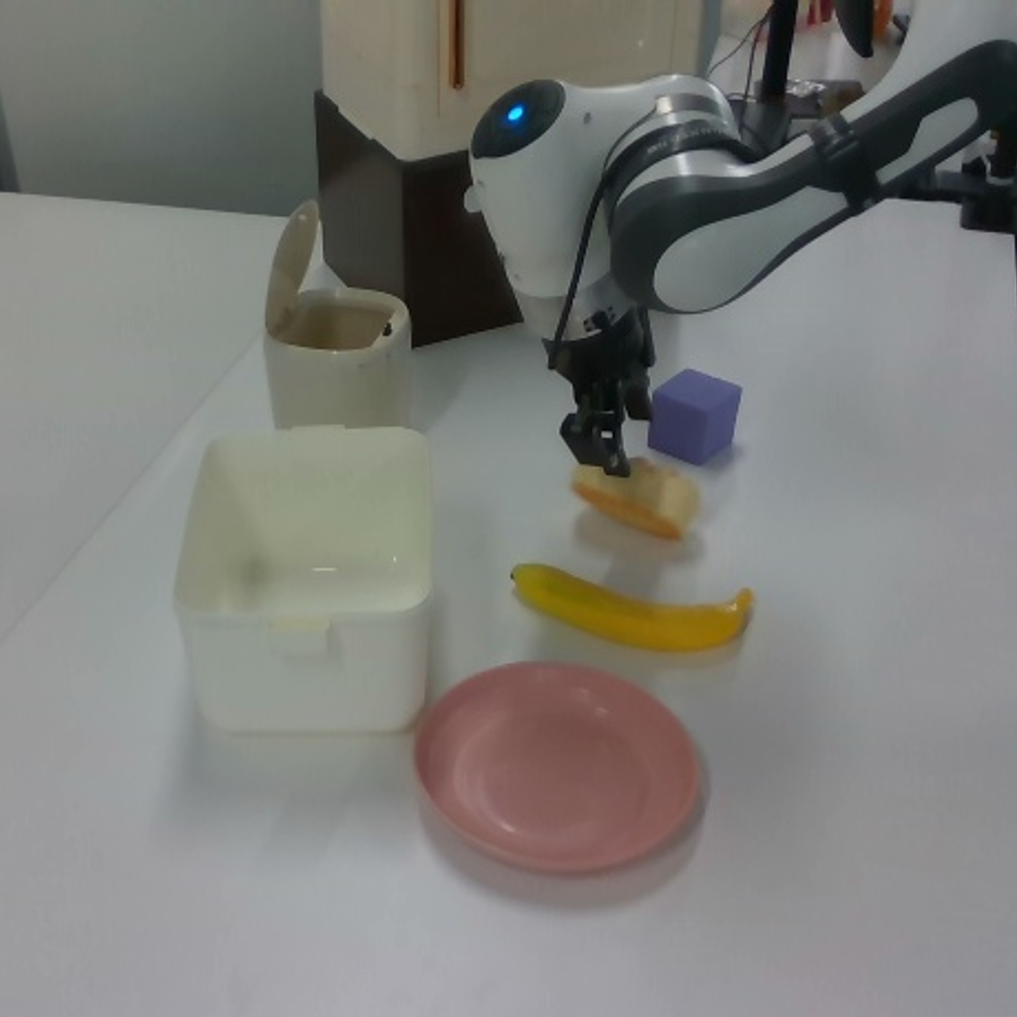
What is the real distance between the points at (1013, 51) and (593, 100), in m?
0.248
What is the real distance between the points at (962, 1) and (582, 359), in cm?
34.9
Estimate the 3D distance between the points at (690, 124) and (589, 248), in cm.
11.1
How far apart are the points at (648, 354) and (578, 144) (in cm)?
28.2
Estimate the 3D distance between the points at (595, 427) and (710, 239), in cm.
25.1
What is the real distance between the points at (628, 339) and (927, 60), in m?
0.298
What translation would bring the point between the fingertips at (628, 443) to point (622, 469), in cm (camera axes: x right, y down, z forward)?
-1.1, 2.4, -2.4
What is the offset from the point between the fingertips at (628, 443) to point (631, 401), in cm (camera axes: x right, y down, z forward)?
0.1, -3.6, -0.3
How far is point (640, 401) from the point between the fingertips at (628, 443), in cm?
3.7
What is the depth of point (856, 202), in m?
0.837
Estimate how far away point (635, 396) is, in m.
1.152
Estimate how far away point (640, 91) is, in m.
0.908
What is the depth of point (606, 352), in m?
1.030
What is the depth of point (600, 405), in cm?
107.2
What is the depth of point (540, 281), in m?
0.972
